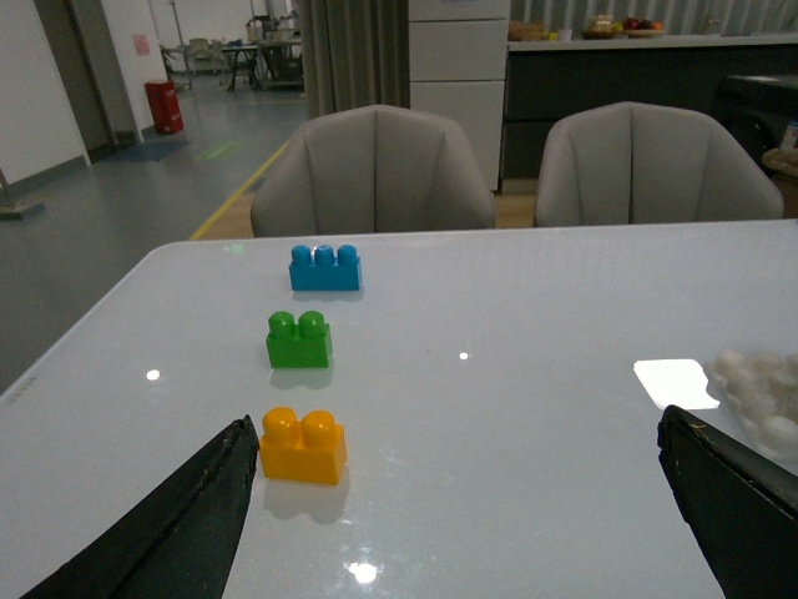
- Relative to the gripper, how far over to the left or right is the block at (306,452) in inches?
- 3.2 in left
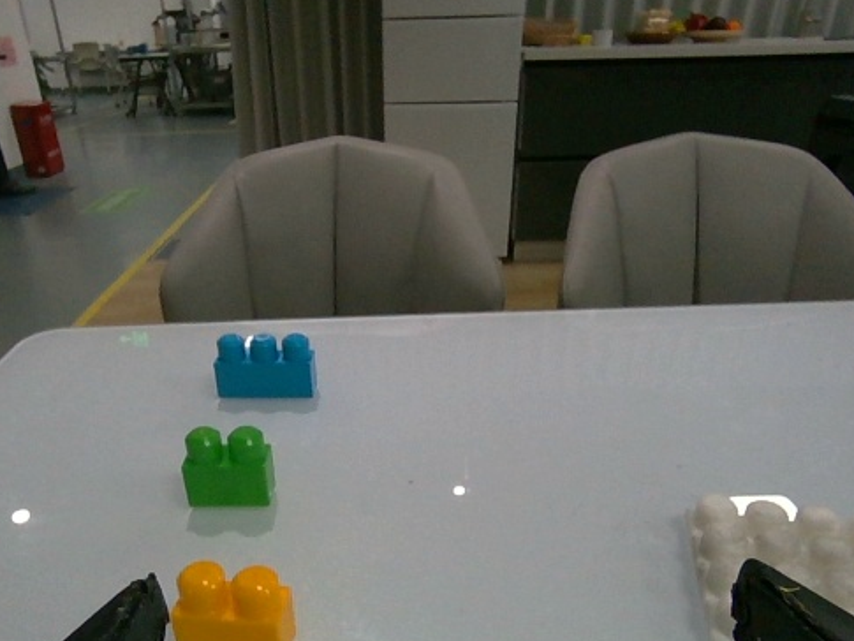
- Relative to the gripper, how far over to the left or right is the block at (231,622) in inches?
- 3.3 in left
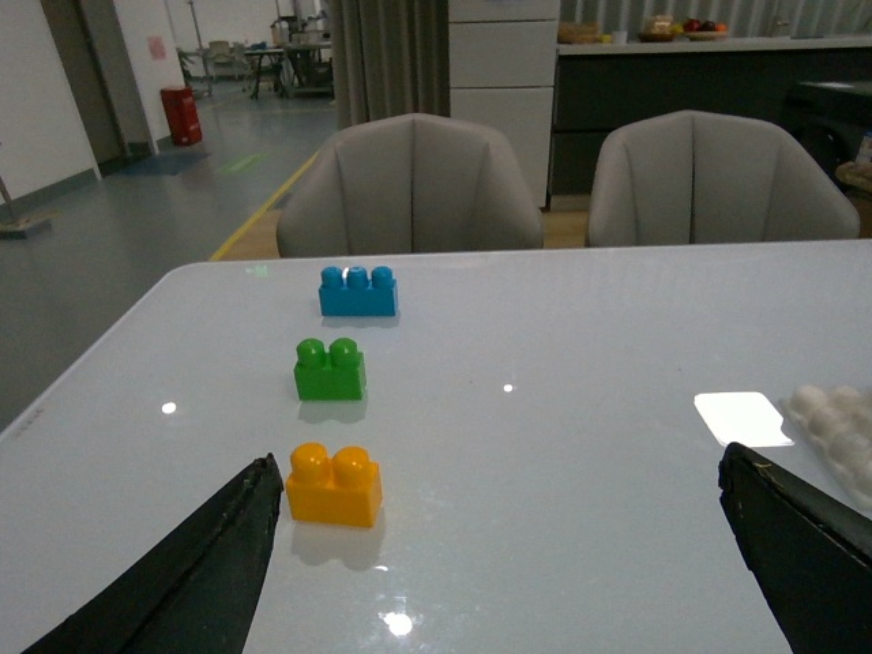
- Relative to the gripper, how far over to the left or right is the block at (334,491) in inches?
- 3.2 in left
